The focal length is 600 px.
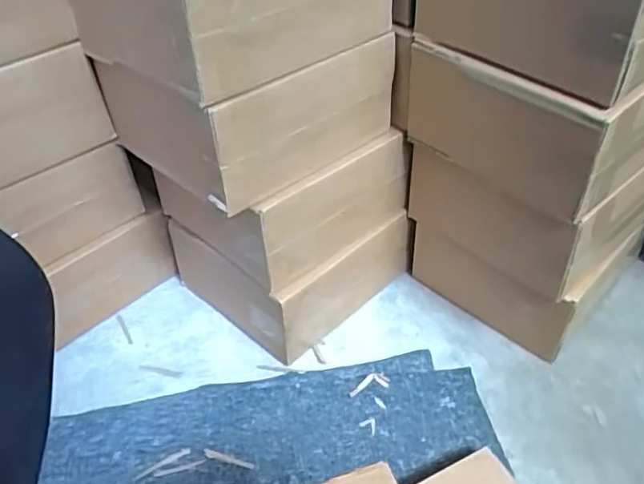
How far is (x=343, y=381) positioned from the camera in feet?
2.469

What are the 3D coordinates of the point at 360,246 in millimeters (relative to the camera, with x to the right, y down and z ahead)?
(50, 6, 777)

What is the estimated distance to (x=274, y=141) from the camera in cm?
60.3

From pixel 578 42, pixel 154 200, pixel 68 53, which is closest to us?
pixel 578 42

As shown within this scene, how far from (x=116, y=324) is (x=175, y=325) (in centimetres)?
9.2

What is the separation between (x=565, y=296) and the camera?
0.710 m

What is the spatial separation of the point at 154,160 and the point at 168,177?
0.025m

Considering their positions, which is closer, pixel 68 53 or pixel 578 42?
pixel 578 42

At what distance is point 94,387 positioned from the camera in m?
0.772

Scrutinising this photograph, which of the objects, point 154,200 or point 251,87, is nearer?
point 251,87

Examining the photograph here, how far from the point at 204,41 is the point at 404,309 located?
1.598 ft

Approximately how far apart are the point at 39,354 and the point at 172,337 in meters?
0.454

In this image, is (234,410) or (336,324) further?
(336,324)

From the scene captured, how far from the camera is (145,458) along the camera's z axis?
687 mm

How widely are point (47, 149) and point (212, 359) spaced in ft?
1.083

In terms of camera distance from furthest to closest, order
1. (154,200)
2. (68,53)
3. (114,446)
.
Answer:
(154,200), (114,446), (68,53)

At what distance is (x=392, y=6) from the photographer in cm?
66.1

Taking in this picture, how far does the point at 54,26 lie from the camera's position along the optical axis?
68.3 centimetres

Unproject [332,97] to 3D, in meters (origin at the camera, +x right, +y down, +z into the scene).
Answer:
(0.011, -0.153, 0.636)

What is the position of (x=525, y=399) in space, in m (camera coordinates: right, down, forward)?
(0.256, 0.198, 0.757)

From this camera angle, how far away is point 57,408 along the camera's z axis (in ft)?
2.437

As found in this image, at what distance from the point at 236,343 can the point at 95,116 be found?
0.341m

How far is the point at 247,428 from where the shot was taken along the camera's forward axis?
2.297 feet
